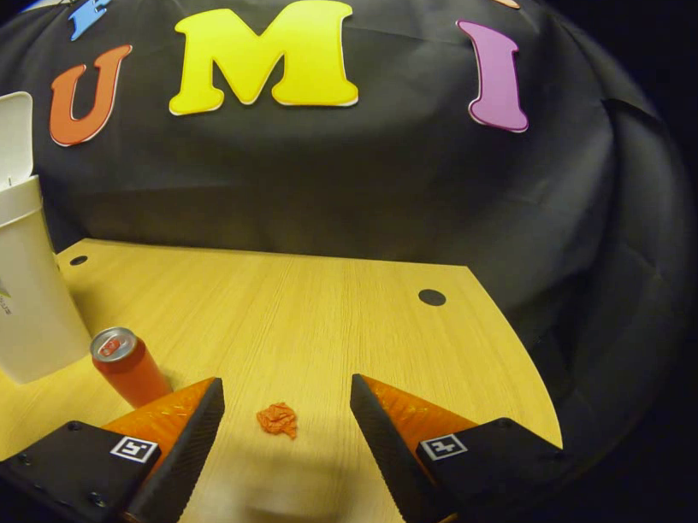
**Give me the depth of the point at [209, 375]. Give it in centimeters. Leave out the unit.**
27.8

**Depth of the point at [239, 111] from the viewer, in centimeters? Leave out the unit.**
38.9

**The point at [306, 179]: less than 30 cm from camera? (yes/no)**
no

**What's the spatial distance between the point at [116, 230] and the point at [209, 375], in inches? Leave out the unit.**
21.7

